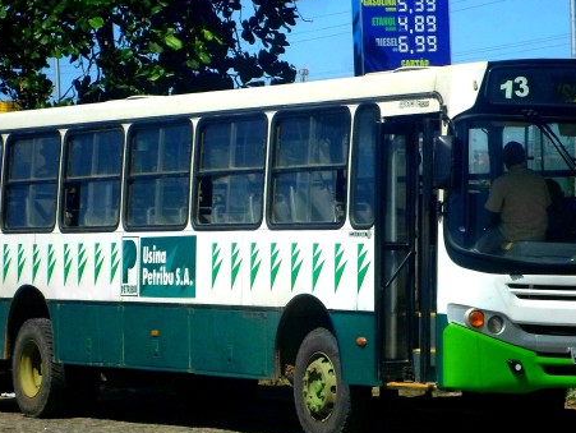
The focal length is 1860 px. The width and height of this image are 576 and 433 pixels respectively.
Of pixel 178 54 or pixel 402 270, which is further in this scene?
pixel 178 54

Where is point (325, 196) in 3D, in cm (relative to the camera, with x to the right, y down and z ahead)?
(31, -17, 1558)

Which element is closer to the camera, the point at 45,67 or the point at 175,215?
the point at 175,215

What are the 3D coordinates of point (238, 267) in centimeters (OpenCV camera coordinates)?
(-44, 45, 1652)

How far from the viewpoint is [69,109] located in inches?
748

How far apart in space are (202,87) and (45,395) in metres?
7.97

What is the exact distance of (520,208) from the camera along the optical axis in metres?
14.2

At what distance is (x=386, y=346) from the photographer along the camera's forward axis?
14.8m

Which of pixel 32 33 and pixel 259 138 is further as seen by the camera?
pixel 32 33

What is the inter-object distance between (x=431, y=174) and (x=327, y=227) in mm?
1247

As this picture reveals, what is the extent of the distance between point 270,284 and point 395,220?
63.9 inches

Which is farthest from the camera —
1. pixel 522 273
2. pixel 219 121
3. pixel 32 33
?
pixel 32 33

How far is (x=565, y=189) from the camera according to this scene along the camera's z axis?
1435cm

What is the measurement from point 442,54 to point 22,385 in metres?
5.86

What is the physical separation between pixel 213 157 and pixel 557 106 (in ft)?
12.5

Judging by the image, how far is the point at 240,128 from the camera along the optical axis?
657 inches

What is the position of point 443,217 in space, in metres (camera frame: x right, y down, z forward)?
(1.21, 0.01, 14.37)

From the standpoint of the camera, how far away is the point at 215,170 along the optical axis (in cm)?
1698

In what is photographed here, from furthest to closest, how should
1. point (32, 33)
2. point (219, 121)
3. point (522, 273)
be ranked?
point (32, 33), point (219, 121), point (522, 273)

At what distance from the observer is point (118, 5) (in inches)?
961

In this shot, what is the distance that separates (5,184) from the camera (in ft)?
65.3

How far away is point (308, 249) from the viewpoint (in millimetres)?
15687

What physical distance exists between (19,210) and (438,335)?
6.70 metres
